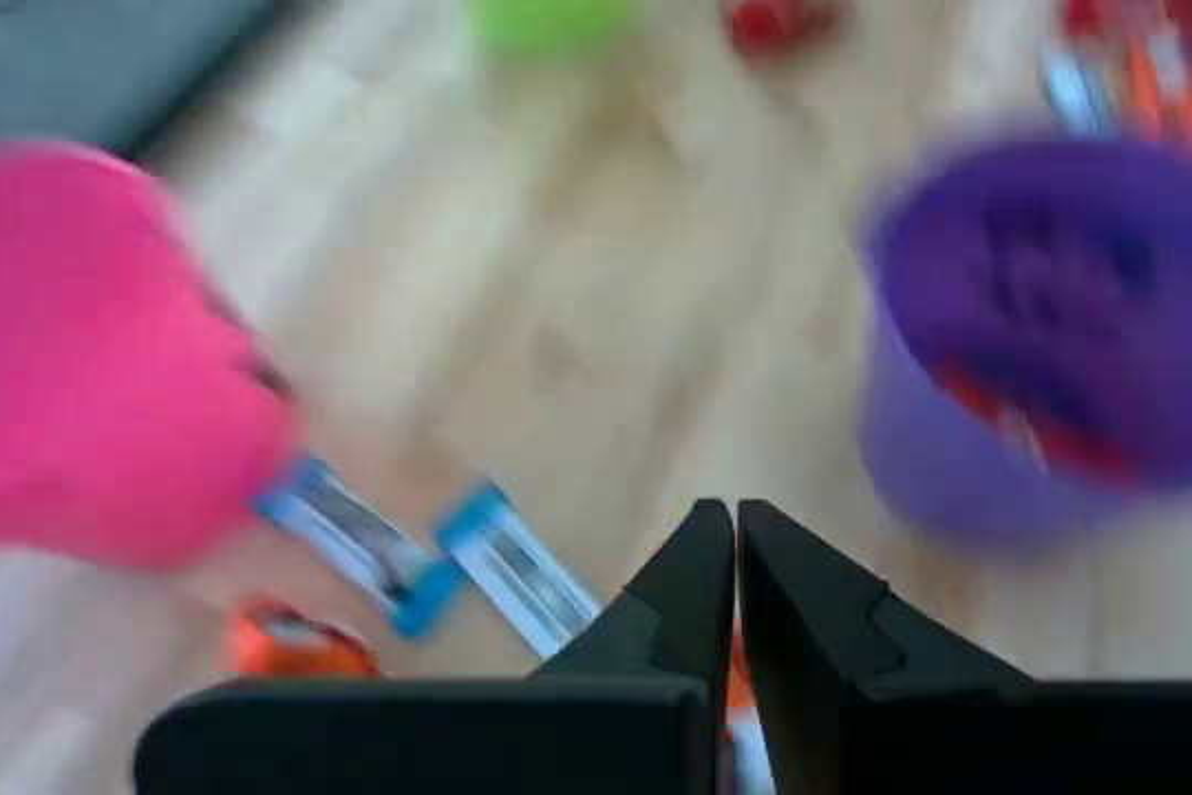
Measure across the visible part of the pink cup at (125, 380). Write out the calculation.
True span ~ 15.2 cm
Opposite edges: (125, 164), (125, 564)
Span in pixels = 564 - 164 = 400 px
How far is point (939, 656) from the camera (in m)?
0.062
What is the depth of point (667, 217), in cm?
38.7
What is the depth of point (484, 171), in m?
0.407
